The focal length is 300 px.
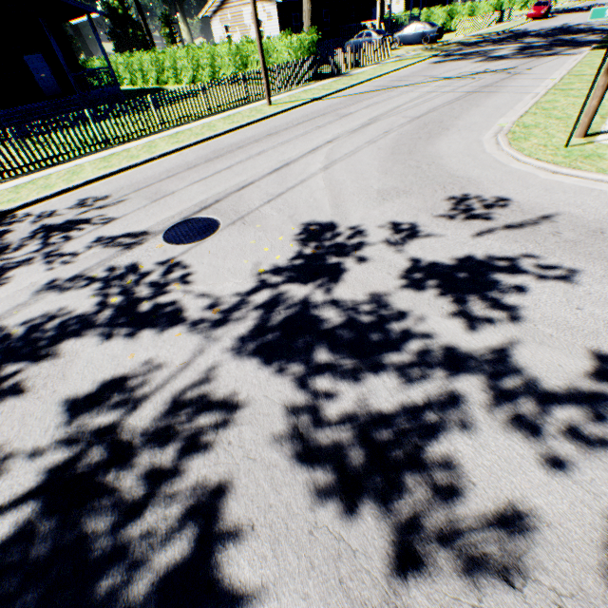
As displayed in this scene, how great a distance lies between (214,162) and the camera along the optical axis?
29.9ft

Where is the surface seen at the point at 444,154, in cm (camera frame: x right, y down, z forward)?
(346, -370, 751)

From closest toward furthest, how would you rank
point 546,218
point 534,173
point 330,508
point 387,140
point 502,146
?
1. point 330,508
2. point 546,218
3. point 534,173
4. point 502,146
5. point 387,140

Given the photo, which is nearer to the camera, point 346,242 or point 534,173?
point 346,242

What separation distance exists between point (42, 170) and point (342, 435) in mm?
13138

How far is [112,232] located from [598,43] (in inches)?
1065

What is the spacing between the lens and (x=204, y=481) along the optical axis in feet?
8.46

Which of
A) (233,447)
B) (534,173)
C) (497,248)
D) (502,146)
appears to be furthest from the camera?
(502,146)

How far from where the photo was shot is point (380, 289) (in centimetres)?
412

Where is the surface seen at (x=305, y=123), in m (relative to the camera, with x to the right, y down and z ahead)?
(0.05, -6.75, 11.40)

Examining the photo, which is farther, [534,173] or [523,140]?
[523,140]

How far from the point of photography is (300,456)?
2.64 m

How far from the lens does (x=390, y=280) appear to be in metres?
4.23

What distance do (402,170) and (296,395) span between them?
20.1 ft

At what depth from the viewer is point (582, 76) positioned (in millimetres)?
11688

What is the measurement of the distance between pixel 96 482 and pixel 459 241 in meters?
5.35

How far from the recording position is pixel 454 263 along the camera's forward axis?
435cm

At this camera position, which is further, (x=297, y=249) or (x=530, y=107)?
(x=530, y=107)

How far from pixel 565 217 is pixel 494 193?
1256 mm

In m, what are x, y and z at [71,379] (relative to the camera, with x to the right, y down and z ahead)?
(-2.71, 0.88, 3.55)

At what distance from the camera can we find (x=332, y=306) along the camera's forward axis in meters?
3.98

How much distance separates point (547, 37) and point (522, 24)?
16.4m

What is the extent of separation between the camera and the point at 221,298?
171 inches
